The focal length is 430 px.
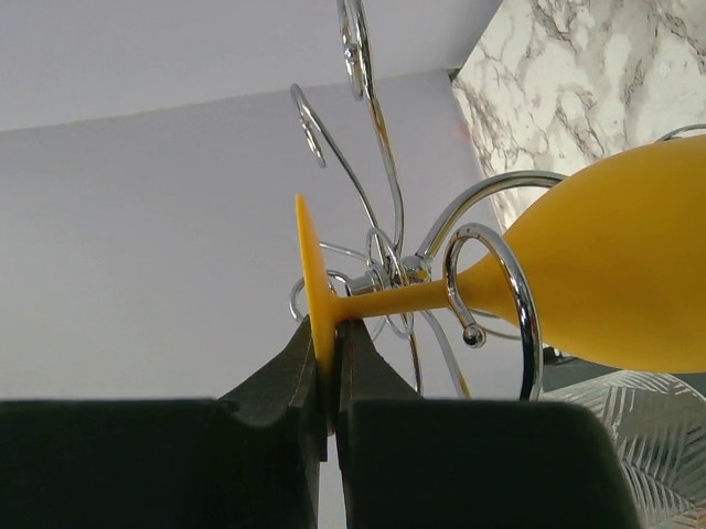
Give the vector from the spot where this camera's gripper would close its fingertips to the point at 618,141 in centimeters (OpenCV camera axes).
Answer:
(27.5, -15.1, 29.0)

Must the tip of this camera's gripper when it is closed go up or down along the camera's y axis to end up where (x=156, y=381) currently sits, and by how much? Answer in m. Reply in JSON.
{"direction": "down", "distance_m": 0.128}

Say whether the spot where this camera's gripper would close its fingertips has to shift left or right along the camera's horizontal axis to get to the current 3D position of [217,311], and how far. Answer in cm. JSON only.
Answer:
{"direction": "left", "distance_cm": 18.4}

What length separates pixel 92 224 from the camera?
590 millimetres

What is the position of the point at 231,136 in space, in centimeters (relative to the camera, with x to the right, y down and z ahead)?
(-18.9, -20.2, 64.9)

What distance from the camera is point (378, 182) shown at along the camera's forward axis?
2.214ft

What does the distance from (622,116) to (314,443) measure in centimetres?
47.8

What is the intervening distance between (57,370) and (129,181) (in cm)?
27.0

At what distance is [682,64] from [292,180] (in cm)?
47.2

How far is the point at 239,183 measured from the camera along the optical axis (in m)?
0.64

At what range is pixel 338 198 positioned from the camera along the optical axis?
0.66m

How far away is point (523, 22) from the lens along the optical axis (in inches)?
20.83

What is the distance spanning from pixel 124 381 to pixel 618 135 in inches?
25.46

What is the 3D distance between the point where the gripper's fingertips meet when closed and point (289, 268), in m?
0.48

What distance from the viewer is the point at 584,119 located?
0.47 meters

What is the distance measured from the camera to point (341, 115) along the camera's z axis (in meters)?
0.69

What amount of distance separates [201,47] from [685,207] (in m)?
0.59

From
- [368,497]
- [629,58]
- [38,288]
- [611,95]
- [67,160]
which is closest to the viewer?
[368,497]

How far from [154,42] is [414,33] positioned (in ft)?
1.17

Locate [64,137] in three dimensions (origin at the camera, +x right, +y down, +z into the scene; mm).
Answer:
(-416, -189, 608)

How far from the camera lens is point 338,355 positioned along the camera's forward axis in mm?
111

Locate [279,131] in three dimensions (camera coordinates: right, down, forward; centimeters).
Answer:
(-11.8, -21.3, 66.4)

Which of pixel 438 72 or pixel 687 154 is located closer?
pixel 687 154

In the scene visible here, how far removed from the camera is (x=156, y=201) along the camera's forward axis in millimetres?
610

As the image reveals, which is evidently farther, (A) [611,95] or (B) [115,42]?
(B) [115,42]

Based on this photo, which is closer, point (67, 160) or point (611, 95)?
point (611, 95)

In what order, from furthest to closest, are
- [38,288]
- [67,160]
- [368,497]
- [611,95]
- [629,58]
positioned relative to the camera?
[67,160] > [38,288] > [611,95] > [629,58] > [368,497]
